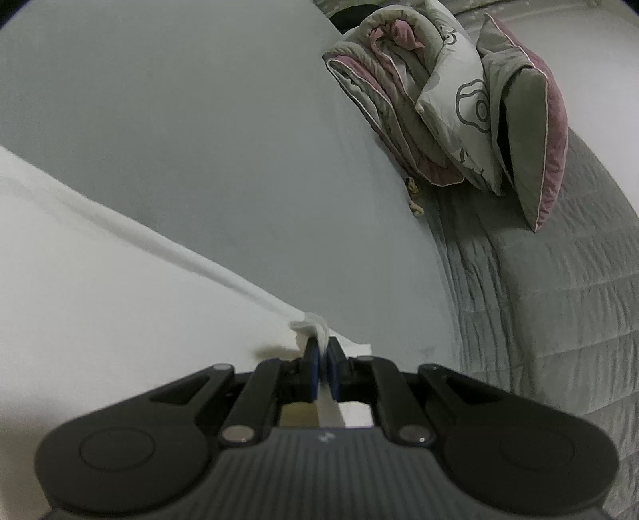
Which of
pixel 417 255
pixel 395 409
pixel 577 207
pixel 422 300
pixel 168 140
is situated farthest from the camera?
pixel 577 207

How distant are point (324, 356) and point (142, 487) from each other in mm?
95

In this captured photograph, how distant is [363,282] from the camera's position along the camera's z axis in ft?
0.994

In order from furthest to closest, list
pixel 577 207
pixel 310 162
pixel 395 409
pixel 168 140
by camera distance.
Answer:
pixel 577 207 → pixel 310 162 → pixel 168 140 → pixel 395 409

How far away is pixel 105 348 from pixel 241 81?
0.256 meters

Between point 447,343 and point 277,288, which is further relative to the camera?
point 447,343

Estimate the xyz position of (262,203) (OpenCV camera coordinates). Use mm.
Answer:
(-48, -50, 207)

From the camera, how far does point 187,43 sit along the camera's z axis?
6.93 inches

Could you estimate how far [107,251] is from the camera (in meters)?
0.098

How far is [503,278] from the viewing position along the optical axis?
1.915ft

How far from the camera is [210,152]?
0.574 feet

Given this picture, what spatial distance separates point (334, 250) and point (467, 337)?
16.86 inches

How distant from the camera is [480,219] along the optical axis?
675mm

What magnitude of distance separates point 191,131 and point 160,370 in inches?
5.83

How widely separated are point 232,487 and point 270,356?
0.415 feet

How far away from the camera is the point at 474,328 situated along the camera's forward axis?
564mm

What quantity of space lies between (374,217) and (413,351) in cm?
18.4

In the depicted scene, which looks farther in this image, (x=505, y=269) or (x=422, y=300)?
(x=505, y=269)

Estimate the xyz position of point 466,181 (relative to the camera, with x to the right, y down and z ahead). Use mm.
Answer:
(392, -261, 743)

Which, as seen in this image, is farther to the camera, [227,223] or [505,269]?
[505,269]

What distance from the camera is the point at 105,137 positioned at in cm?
10.8

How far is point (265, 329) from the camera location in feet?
0.563

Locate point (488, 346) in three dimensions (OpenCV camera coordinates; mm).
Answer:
(334, 152, 538)
